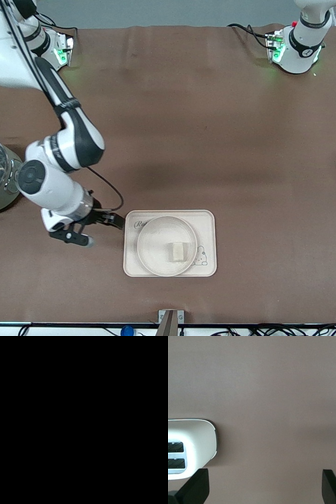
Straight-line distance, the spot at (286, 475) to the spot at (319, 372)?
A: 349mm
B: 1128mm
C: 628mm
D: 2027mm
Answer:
A
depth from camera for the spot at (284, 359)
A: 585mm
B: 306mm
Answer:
A
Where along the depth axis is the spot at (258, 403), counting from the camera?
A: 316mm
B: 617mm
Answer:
B
